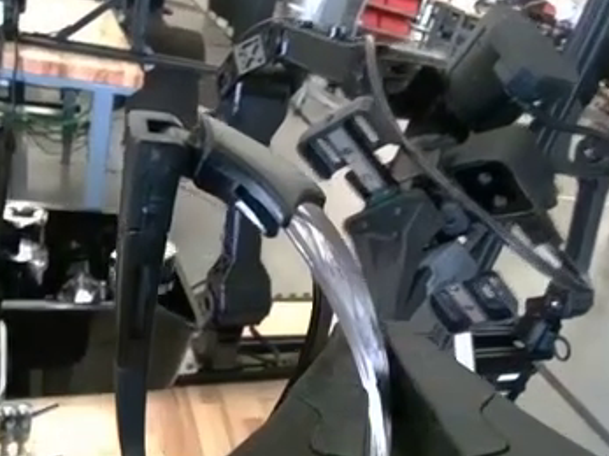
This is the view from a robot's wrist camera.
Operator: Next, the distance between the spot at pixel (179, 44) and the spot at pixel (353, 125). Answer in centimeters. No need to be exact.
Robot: 207 cm
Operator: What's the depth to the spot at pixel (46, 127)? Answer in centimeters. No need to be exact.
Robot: 289 cm
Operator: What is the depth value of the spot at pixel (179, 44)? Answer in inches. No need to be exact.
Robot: 88 in
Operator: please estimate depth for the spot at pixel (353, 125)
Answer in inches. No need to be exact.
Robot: 13 in
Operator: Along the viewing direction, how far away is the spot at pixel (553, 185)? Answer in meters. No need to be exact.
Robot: 0.35 m
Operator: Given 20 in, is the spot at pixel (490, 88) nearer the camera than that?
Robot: yes
